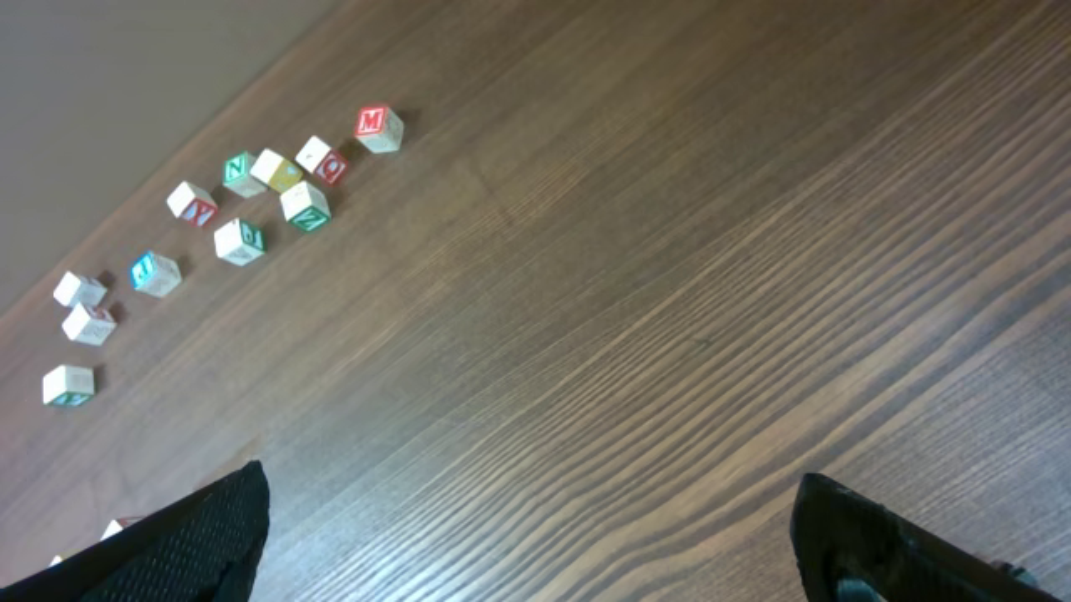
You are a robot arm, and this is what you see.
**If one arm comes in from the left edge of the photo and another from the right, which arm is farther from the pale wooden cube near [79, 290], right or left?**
right

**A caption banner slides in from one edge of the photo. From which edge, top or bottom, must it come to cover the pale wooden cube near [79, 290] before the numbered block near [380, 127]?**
bottom

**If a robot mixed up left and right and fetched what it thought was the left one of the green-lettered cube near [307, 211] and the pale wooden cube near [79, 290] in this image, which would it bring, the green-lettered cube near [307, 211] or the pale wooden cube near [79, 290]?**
the green-lettered cube

